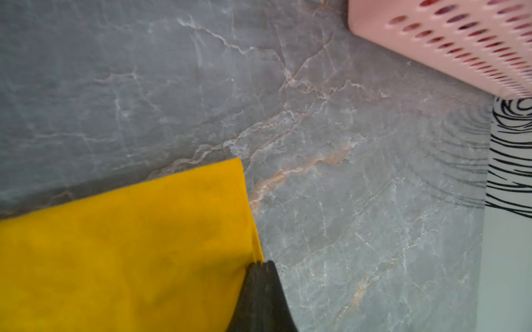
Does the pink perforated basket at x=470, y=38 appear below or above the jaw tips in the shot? above
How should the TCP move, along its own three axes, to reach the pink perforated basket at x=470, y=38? right by 5.3in, up by 4.0in, forward by 3.1in
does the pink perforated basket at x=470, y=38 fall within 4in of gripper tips nope
